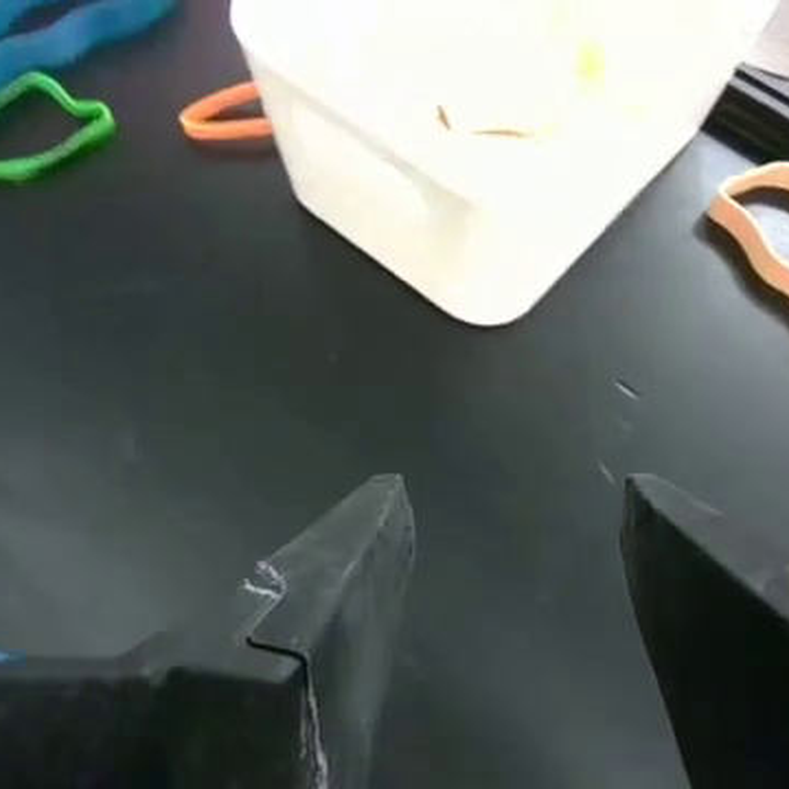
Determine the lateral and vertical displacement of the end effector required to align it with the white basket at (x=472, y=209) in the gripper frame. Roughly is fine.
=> 1 centimetre left, then 3 centimetres up
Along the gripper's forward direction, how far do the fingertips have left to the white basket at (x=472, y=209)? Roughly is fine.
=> approximately 13 centimetres
